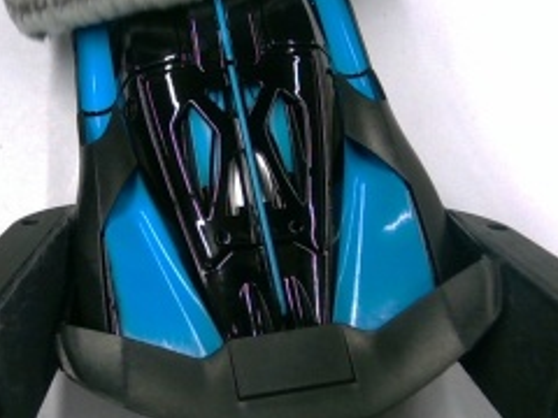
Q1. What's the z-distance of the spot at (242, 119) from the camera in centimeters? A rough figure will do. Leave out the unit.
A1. 8

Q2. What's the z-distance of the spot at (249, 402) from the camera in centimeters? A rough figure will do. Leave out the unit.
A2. 6

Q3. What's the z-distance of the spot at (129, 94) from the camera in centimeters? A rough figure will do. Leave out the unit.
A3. 9

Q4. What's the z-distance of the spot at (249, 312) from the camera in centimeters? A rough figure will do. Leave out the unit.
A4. 7

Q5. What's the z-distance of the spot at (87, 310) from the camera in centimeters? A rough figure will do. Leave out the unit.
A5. 7

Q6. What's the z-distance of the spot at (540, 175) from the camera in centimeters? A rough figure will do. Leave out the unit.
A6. 13

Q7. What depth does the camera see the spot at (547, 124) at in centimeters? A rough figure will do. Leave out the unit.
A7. 14

